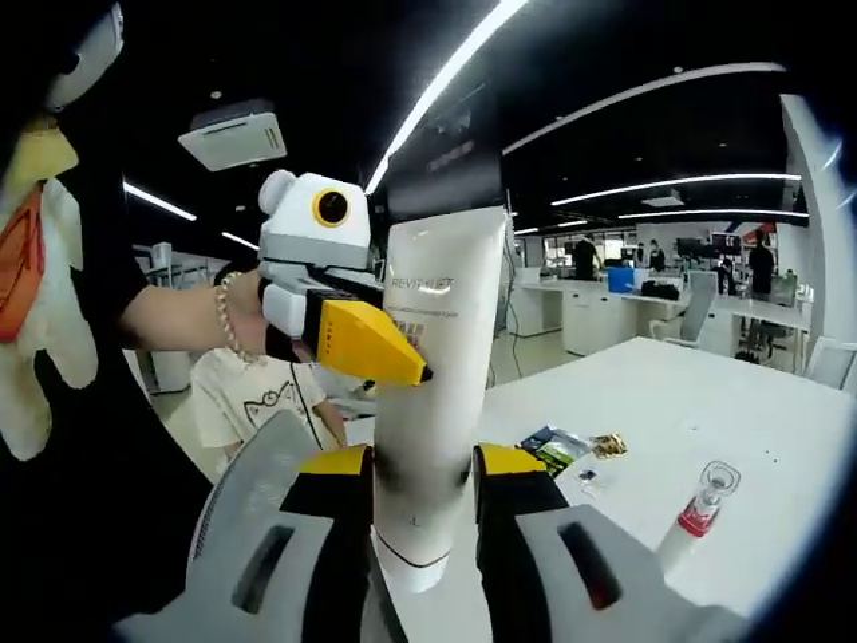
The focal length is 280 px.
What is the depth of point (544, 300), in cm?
372.9
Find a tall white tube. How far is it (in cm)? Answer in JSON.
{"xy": [442, 284], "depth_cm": 9.2}
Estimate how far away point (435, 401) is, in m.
0.096
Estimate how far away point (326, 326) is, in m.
0.107
